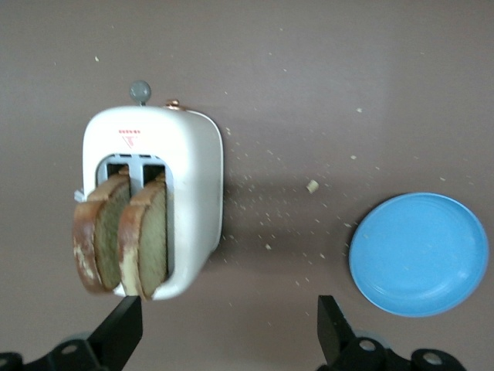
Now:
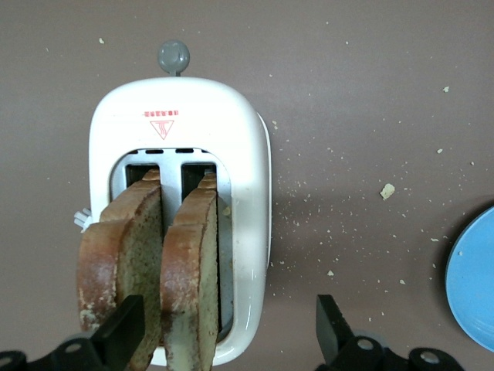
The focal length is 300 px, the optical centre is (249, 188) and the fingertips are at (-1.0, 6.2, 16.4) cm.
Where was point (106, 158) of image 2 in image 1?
[94, 159]
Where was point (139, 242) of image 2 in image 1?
[111, 213]
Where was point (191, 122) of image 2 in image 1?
[148, 138]
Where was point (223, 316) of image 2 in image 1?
[169, 266]
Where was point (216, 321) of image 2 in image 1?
[163, 268]
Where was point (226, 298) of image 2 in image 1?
[171, 254]
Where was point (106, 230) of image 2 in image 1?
[89, 205]
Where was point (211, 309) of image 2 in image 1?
[158, 258]
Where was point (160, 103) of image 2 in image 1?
[129, 125]
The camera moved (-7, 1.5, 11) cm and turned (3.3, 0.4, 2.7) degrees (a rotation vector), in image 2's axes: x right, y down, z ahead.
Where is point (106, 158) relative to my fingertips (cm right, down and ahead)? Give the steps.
Match in image 1: (94, 159)
Lens distortion: small, but the point shifts too little to triangulate reliably
Depth by eye: about 21.0 cm
Right of the camera = (x - centre x) * depth / focal length = (106 - 249) * 21.0 / 300 = -10.0 cm
Down from the camera = (y - centre y) * depth / focal length = (158 - 188) * 21.0 / 300 = -2.1 cm
From the fingertips = (right, down, depth) - fingertips = (-10.0, -2.1, 21.0) - (-1.0, 6.2, 16.4) = (-9.0, -8.3, 4.6) cm
Would the fingertips close on that exact spot? no
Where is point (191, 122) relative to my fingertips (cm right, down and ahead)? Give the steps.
Match in image 1: (148, 138)
Lens distortion: small
With the camera's turn undone = (148, 138) rotated by (-3.3, -0.4, -2.7) degrees = (145, 160)
Shift in x = 145 - 191 = -46 px
Pixels from centre = 145 - 249 = -104 px
Depth = (focal length * move right - pixels from centre * move ahead) / shift = (300 * (-7) - (-104) * 11) / (-46) = (-2100 - (-1144)) / (-46) = -956 / (-46) = 20.8 cm
Right of the camera = (x - centre x) * depth / focal length = (191 - 249) * 20.8 / 300 = -4.0 cm
Down from the camera = (y - centre y) * depth / focal length = (122 - 188) * 20.8 / 300 = -4.6 cm
From the fingertips = (right, down, depth) - fingertips = (-4.0, -4.6, 20.8) - (-1.0, 6.2, 16.4) = (-3.0, -10.8, 4.4) cm
Would the fingertips close on that exact spot? no
